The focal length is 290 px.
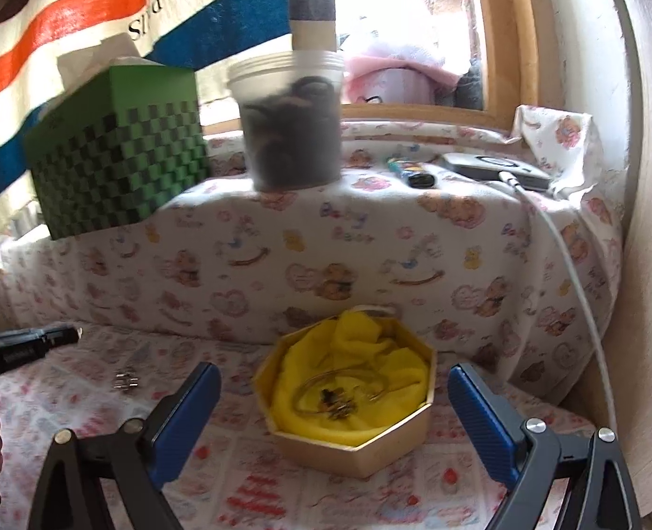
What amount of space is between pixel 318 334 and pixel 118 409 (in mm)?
205

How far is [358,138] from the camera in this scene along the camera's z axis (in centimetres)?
26.8

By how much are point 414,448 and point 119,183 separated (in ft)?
0.956

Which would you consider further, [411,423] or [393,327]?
[393,327]

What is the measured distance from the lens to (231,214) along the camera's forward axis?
0.206 m

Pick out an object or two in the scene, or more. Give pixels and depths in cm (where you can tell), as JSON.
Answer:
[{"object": "hexagonal gold box", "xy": [356, 451], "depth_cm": 12.3}, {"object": "green checkered box", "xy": [118, 159], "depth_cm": 16.6}, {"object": "white cable", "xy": [568, 258]}]

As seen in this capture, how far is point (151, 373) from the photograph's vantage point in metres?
0.232

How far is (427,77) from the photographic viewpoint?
0.311 m

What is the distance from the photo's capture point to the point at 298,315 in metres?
0.244

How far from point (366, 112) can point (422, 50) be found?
5.14 inches

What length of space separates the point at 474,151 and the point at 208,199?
0.254 metres

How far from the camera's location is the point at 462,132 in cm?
25.2

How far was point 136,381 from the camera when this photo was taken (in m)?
0.221

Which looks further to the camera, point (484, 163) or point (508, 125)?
point (508, 125)

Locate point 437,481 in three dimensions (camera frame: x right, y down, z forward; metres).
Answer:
(0.071, 0.137, 0.135)

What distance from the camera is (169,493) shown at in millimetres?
128

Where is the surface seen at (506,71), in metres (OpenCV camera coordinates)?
(0.212, -0.239, 0.237)

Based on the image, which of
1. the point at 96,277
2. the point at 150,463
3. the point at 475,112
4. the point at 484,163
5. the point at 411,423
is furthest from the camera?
the point at 475,112
